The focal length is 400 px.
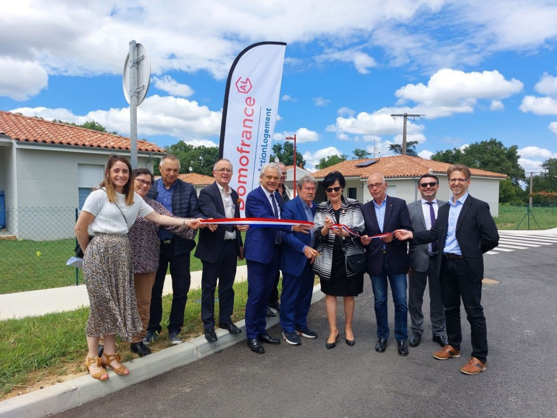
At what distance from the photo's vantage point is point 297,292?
4848mm

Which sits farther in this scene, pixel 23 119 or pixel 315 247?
pixel 23 119

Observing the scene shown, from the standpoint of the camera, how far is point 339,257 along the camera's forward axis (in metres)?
4.54

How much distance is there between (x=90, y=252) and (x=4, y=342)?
1658mm

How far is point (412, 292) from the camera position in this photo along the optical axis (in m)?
4.75

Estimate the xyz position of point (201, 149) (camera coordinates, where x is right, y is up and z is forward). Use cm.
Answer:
(-1527, 1174, 7819)

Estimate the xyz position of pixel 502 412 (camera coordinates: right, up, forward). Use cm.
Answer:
(178, -162, 315)

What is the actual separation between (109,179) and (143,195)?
32.3 inches

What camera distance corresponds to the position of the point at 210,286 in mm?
4496

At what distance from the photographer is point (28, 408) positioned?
2975 mm

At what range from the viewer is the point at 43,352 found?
3.73 m

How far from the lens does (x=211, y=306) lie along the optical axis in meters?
4.48

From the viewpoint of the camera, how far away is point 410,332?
5.07 m

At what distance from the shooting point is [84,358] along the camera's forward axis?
150 inches

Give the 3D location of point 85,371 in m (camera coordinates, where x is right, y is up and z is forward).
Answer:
(-1.74, -1.46, 3.56)

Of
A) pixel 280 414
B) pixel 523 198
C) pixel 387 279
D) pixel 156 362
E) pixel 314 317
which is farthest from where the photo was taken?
pixel 523 198

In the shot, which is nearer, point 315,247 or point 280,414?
point 280,414

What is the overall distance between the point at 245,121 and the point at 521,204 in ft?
179

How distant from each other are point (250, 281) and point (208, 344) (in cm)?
83

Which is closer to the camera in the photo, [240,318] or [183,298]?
[183,298]

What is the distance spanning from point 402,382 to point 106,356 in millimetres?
2738

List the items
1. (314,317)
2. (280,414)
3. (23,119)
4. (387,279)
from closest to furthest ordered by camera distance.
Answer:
(280,414)
(387,279)
(314,317)
(23,119)

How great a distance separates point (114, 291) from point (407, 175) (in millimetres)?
27566
